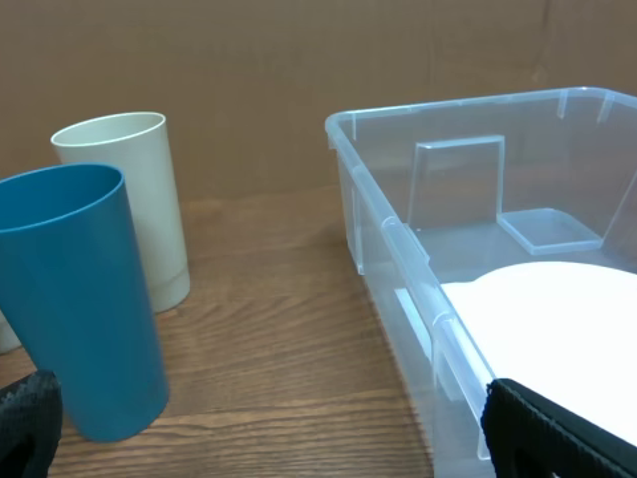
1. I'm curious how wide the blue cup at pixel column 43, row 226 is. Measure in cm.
It measures about 7.6 cm.
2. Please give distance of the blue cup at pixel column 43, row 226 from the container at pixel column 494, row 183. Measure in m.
Around 0.427 m, point to point.
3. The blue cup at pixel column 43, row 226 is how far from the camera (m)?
I'd say 0.200 m.
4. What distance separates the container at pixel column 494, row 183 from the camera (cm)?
Looks like 45.4 cm.
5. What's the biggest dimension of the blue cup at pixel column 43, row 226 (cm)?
I'd put the blue cup at pixel column 43, row 226 at 17.8 cm.
